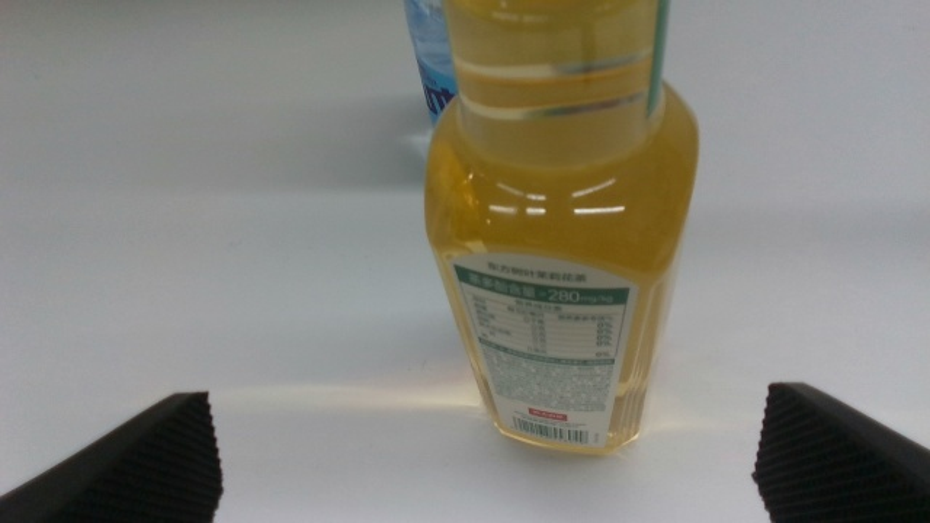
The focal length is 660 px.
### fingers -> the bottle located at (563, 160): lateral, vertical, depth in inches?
1 inch right / 2 inches up / 1 inch forward

